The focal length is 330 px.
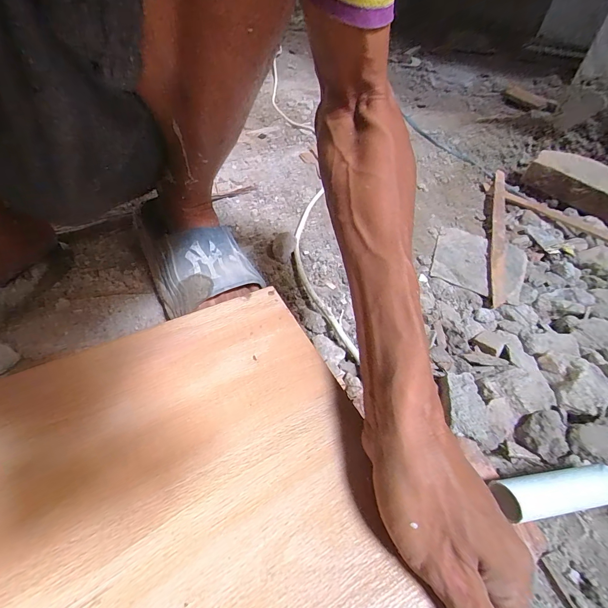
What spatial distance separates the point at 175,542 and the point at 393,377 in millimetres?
158

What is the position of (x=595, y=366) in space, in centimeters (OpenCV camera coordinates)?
(36.9, 7.9, 42.3)

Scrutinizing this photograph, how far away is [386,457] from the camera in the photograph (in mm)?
187

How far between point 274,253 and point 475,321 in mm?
312

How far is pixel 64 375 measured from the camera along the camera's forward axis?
0.869ft

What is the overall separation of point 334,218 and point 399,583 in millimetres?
254

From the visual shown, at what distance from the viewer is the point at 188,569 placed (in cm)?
18.5

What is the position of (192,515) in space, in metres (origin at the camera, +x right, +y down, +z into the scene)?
(-0.067, 0.128, 0.202)

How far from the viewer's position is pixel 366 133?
10.77 inches

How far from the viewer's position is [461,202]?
0.729m

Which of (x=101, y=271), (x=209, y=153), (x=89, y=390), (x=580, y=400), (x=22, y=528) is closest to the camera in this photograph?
(x=22, y=528)

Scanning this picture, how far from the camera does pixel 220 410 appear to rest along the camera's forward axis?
24.5 centimetres

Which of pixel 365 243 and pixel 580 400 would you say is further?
pixel 580 400

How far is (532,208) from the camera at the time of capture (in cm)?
67.4

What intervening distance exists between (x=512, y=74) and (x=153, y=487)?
5.915 ft

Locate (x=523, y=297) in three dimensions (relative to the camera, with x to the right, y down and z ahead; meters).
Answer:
(0.352, -0.010, 0.536)

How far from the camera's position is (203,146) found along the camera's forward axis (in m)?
0.284

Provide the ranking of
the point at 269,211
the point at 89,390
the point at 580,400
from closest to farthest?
the point at 89,390 < the point at 580,400 < the point at 269,211

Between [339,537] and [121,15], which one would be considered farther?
[339,537]

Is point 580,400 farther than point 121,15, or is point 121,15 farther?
point 580,400

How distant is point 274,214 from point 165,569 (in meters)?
0.540

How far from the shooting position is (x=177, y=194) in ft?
1.274

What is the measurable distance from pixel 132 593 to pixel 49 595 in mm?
42
